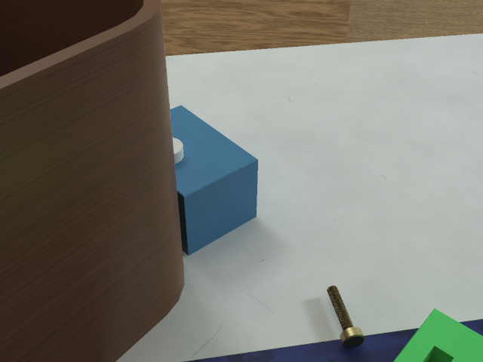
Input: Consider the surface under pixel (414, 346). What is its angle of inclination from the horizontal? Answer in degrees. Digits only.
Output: 0
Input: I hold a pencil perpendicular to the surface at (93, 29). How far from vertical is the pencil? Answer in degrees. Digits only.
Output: 90
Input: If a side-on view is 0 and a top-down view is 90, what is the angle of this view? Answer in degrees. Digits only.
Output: 39
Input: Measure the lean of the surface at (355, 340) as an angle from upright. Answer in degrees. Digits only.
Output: 1
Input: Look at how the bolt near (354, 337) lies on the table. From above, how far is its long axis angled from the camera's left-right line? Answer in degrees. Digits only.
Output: 79
